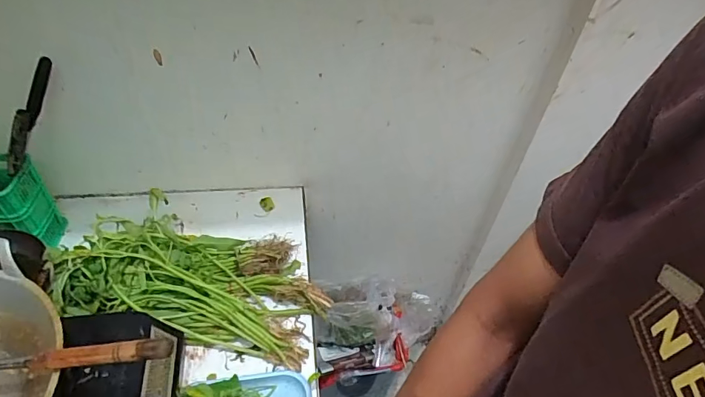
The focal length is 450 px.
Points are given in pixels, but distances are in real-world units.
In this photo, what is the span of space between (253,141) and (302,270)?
278 mm

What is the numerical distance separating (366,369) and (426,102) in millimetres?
723

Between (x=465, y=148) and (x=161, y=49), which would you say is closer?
(x=161, y=49)

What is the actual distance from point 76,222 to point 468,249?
937 mm

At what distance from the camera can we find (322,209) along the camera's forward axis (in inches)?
41.40

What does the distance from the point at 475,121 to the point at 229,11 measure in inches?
19.99

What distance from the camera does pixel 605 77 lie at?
788mm

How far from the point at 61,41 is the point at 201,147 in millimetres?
286

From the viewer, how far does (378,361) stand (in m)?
1.250

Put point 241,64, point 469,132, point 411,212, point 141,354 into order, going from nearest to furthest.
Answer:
point 141,354, point 241,64, point 469,132, point 411,212

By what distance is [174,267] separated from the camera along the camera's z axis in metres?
0.714

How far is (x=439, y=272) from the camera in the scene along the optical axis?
1278 mm

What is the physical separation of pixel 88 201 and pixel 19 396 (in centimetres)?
50.9

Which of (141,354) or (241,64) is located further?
(241,64)

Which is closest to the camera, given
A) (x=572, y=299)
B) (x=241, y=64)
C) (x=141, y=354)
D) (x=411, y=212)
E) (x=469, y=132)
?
(x=572, y=299)

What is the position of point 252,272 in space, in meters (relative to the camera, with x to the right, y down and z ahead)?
(-0.181, 0.133, 0.806)

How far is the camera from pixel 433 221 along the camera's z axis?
1.123m

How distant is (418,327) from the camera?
1218 mm

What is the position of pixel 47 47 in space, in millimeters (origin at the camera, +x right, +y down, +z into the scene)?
(-490, -243, 717)

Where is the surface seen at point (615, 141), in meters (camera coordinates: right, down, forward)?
(0.171, -0.037, 0.290)

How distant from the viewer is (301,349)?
0.722 metres

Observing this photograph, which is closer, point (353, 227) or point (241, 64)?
point (241, 64)

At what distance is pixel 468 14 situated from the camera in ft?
2.492
